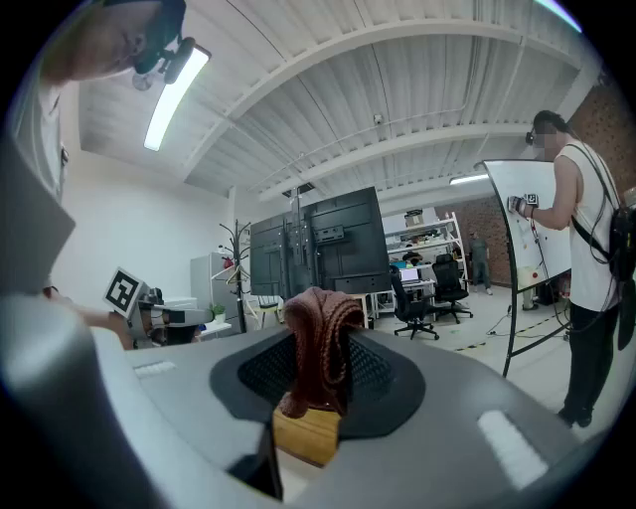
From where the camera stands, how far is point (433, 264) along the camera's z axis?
2.488 m

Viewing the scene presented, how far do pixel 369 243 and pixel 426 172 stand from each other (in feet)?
9.790

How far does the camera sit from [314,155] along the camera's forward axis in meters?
2.129

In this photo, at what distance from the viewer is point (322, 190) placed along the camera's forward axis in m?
2.953

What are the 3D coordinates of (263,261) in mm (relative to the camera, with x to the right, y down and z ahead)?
(-486, 70, 1296)

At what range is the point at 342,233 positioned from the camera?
899 mm

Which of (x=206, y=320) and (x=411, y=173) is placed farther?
(x=411, y=173)

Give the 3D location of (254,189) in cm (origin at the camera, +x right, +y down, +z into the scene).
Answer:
(-134.7, -137.9, 291.6)

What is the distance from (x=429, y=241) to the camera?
2.650 metres

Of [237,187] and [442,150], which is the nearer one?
[442,150]

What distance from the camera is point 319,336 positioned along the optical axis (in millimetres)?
94

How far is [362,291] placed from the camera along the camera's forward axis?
2.849 ft

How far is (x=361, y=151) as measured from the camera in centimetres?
196.1

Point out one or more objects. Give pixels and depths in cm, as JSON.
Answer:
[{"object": "cloth", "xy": [319, 346], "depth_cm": 9.4}]

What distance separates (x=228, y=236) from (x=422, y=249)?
395.2 centimetres

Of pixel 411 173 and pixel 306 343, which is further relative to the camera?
pixel 411 173

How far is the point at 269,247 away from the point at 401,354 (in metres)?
1.183

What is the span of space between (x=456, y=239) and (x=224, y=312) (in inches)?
153.60
